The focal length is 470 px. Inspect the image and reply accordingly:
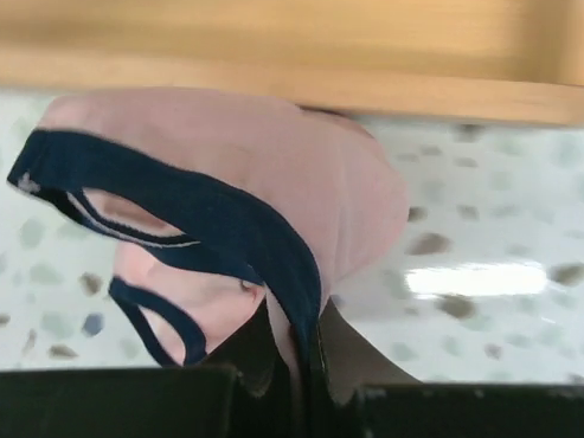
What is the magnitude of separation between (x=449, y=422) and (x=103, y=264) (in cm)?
27.4

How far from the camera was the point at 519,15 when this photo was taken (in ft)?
0.734

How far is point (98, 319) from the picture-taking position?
0.927 feet

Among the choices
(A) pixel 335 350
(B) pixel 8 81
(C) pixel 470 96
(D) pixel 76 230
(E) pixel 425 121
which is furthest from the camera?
(D) pixel 76 230

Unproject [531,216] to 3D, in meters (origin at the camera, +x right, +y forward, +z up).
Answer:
(0.128, 0.245, 0.002)

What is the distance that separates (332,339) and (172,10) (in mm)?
209

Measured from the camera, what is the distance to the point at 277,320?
10.5cm

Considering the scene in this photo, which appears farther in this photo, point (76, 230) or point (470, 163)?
point (76, 230)

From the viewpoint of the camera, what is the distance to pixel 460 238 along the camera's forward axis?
0.252 meters

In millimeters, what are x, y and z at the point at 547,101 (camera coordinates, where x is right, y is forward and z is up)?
(103, 185, 47)

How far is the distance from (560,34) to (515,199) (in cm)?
8.3

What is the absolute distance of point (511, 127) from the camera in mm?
239

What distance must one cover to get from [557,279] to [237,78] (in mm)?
199

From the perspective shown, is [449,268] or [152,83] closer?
[152,83]

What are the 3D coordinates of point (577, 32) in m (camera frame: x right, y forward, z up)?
(0.114, 0.183, 0.074)

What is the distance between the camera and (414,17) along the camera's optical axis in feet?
0.753

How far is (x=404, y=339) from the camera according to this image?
265 millimetres

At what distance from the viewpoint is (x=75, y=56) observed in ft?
0.666

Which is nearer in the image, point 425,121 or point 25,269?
point 425,121

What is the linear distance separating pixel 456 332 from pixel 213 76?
188 millimetres

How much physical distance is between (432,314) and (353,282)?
49 mm

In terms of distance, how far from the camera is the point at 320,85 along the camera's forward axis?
0.195 meters

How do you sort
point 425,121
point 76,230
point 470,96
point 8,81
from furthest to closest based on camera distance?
point 76,230
point 425,121
point 8,81
point 470,96
